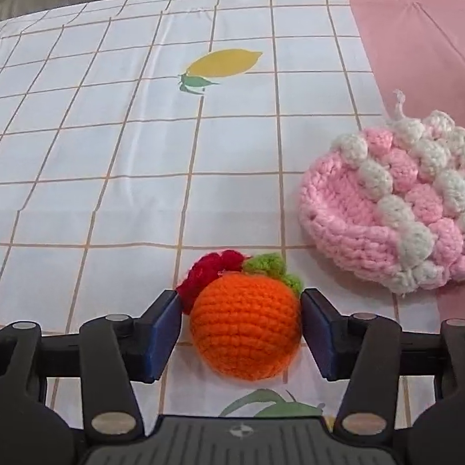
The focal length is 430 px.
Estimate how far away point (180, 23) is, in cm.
35.0
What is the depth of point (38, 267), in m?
0.20
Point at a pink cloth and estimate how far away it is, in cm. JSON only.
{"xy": [446, 49], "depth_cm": 30.5}
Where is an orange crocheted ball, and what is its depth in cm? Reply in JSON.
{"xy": [246, 325], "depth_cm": 13.2}
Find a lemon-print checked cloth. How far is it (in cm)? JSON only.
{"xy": [46, 168], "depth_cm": 24.9}
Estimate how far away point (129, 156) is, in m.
0.25
